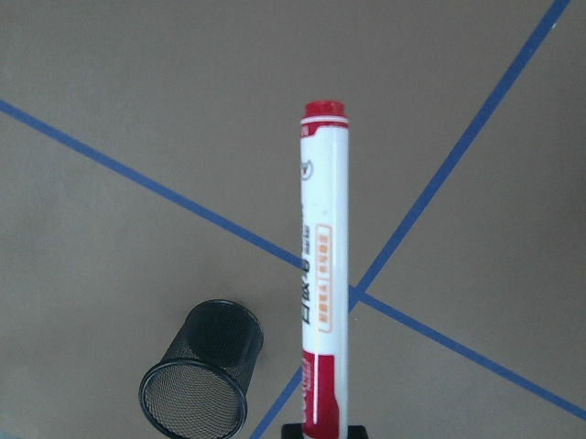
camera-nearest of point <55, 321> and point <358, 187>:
point <358, 187>
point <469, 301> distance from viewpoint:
395 millimetres
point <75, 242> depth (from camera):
422 millimetres
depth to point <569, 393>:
419 millimetres
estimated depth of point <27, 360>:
485 millimetres
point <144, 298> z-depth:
436 millimetres
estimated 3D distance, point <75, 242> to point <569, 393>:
513 millimetres
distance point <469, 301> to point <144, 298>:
319 millimetres
